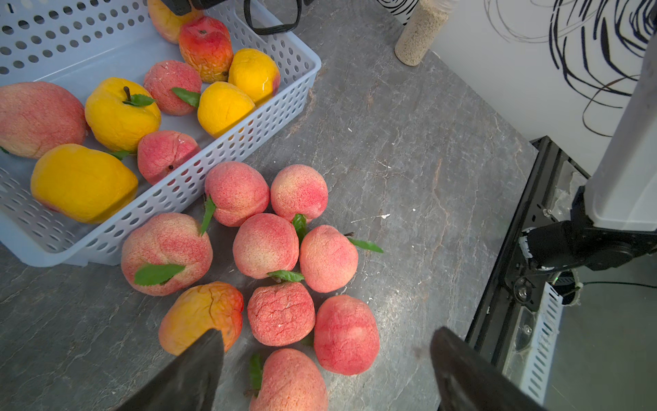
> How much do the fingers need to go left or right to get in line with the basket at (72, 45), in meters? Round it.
Left: 0.32 m
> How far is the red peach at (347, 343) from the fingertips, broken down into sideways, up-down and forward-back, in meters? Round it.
Right: 0.02 m, down: 0.12 m and forward: 0.08 m
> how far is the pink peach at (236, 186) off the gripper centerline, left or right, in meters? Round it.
Left: 0.09 m
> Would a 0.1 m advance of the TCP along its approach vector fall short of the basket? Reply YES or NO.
YES
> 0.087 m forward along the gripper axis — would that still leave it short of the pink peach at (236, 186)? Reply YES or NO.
YES
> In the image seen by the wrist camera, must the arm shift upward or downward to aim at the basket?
Up
